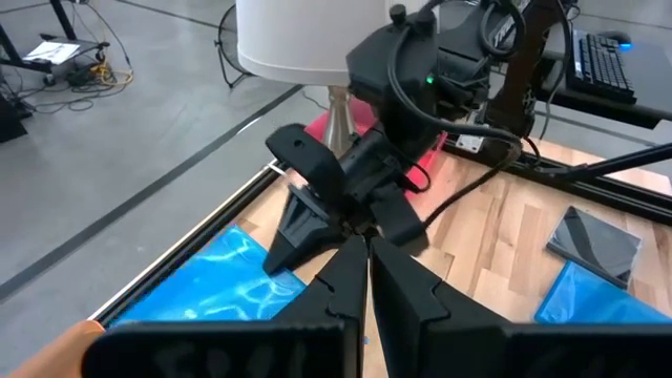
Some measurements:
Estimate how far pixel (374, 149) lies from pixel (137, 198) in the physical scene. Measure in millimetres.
1858 mm
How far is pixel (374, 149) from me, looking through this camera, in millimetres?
297 mm
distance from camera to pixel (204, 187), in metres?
1.878 m
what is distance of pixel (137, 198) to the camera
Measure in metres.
1.790 m
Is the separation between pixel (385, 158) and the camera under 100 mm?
no
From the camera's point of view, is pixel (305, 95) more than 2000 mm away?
yes
